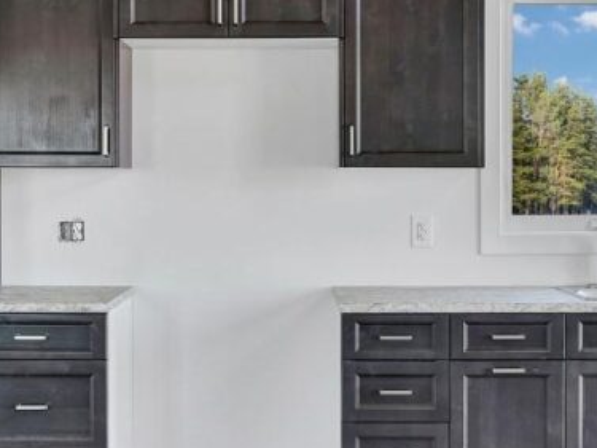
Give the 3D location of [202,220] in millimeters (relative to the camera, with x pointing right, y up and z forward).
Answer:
(-360, 13, 3903)

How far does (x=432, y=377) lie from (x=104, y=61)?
1.52 metres

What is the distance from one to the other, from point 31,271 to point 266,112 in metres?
1.07

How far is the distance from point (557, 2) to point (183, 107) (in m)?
1.47

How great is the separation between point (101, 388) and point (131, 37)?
1.17m

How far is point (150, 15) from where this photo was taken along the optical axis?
349cm

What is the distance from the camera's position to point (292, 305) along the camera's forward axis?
3.93 meters

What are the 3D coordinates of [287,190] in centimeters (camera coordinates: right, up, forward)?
(-4, 13, 390)

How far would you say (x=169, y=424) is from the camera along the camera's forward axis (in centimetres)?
393

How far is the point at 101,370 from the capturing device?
339 centimetres

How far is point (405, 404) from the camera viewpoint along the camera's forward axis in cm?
340

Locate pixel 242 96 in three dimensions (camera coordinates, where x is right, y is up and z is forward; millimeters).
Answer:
(-210, 477, 3879)

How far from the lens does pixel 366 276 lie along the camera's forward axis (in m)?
3.92

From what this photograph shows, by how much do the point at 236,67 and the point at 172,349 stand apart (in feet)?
3.56

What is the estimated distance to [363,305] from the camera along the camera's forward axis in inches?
133

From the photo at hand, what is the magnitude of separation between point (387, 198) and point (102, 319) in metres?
1.18

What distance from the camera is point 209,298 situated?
154 inches

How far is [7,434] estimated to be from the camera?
11.1 ft
